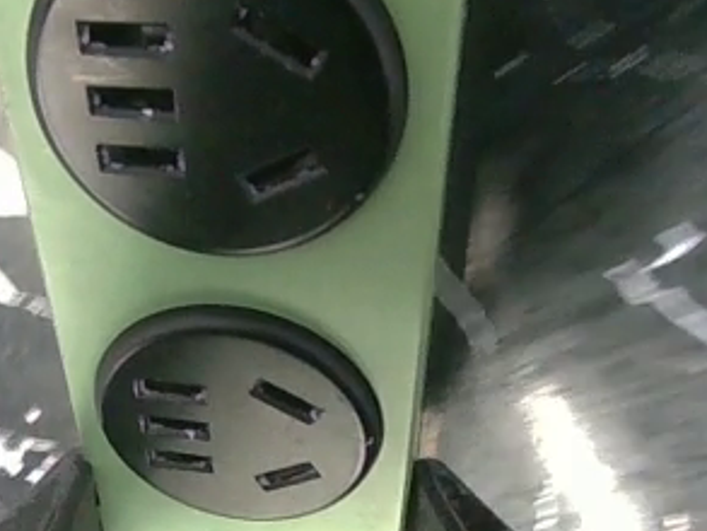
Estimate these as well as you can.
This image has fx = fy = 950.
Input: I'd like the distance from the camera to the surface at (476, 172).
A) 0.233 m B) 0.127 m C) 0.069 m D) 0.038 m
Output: B
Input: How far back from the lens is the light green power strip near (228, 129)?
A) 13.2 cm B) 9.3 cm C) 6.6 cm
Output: B
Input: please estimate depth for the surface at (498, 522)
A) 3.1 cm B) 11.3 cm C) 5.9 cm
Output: B
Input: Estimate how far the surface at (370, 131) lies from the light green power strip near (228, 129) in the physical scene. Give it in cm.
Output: 1.4 cm
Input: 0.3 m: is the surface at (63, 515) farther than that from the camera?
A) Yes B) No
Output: B
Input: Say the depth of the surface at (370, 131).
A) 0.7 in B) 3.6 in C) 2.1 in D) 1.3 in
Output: B
